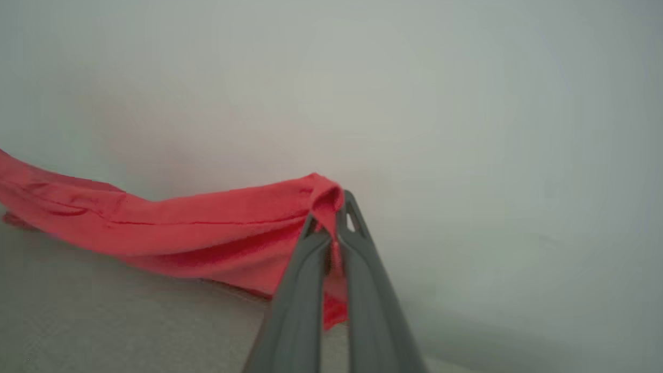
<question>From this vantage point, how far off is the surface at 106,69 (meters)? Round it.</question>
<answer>0.29</answer>
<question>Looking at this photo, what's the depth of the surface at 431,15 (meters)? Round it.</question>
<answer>0.19</answer>
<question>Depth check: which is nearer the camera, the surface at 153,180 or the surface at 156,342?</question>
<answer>surface at 156,342</answer>
